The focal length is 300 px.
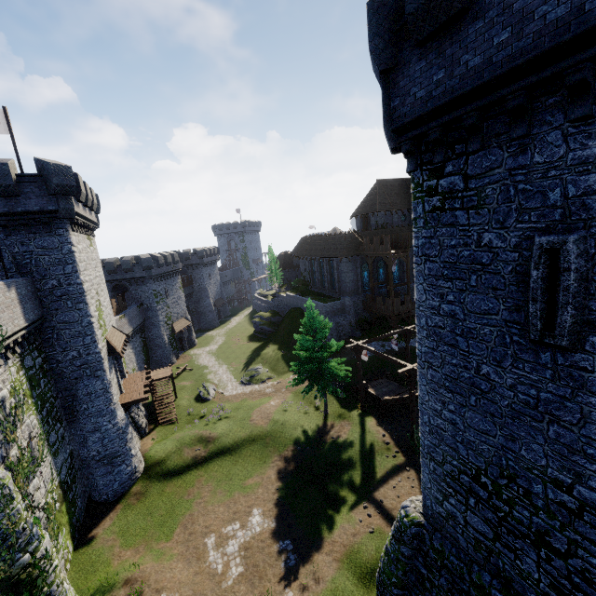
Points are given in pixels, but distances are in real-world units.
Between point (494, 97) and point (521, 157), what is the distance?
1.44 meters

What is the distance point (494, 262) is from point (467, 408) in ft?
14.8

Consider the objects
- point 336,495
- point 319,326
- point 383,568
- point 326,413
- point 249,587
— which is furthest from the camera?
point 326,413

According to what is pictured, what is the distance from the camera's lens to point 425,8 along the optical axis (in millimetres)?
6910

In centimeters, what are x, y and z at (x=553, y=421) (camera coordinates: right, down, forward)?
(598, 289, 697)

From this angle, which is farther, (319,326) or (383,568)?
(319,326)

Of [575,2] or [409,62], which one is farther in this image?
[409,62]

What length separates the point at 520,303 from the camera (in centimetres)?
714

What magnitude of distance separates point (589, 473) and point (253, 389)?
32687mm

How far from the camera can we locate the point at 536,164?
6324mm

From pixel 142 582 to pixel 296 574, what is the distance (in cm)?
808

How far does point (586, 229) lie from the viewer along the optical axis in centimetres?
581

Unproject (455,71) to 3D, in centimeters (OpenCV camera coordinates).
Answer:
(370, -532, 699)

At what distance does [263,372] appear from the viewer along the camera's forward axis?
129 feet

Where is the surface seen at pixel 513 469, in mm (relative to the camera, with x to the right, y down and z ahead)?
(5844, 4658, 8078)

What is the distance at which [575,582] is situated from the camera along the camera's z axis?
284 inches

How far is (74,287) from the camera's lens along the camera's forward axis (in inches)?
786

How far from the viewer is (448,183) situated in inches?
323

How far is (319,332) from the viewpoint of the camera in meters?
25.4

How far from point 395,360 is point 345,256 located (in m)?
22.6

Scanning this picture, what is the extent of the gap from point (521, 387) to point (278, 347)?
4037 cm

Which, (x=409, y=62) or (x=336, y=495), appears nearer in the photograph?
(x=409, y=62)

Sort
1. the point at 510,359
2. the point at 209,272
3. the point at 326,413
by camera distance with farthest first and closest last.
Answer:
1. the point at 209,272
2. the point at 326,413
3. the point at 510,359
